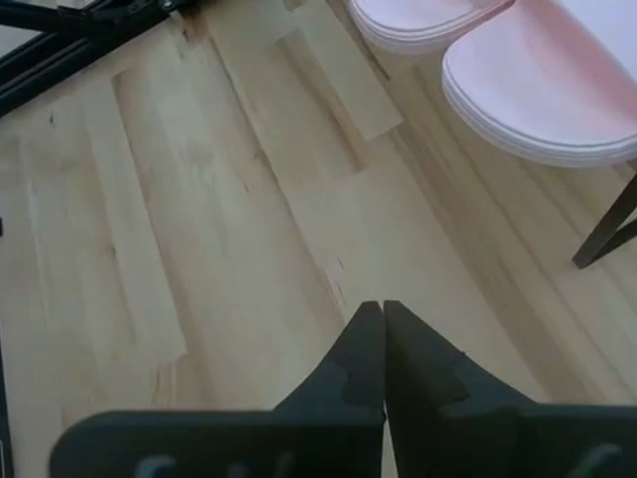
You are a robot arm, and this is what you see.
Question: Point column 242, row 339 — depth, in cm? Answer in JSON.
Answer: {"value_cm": 38.3}

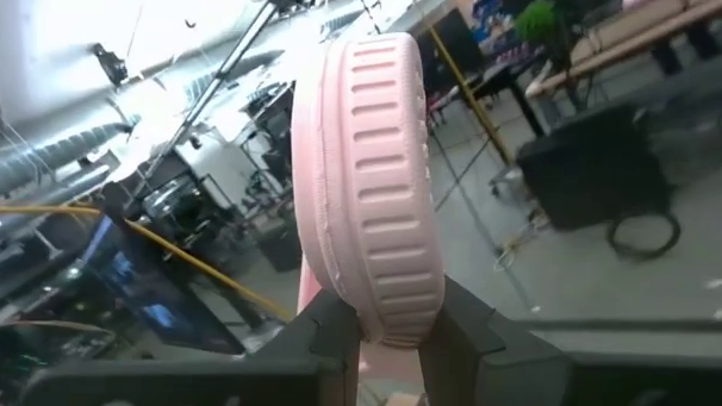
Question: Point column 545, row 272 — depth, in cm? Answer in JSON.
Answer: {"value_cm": 228.0}

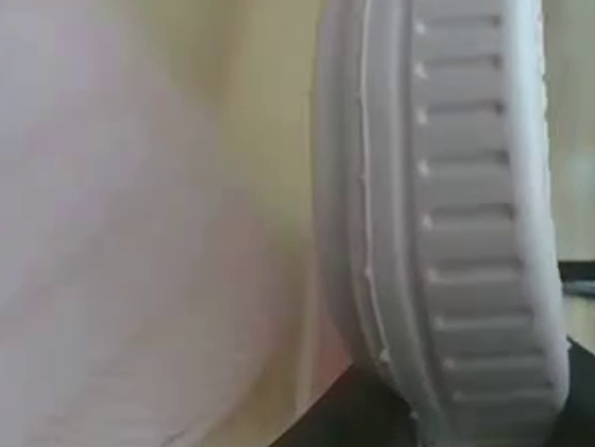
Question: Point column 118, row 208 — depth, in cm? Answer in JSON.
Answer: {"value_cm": 22.4}

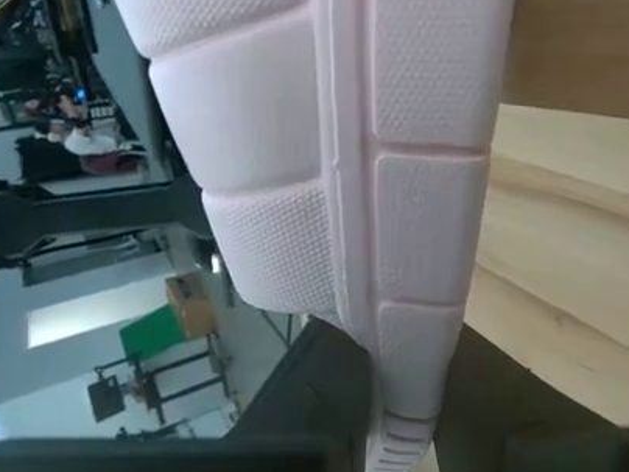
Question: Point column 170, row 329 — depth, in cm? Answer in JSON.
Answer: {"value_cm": 578.7}

